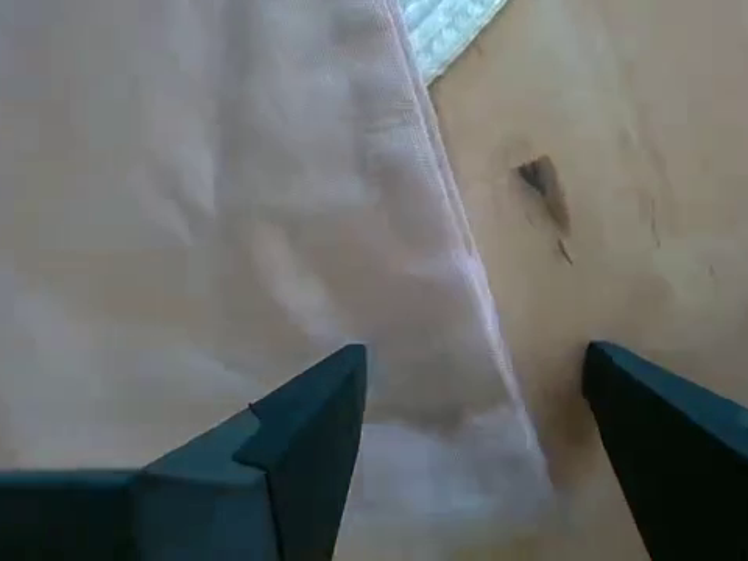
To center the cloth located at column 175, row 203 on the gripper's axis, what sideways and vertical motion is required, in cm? left: 7.2cm, then up: 3.2cm
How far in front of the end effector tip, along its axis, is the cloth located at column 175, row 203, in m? approx. 0.021m
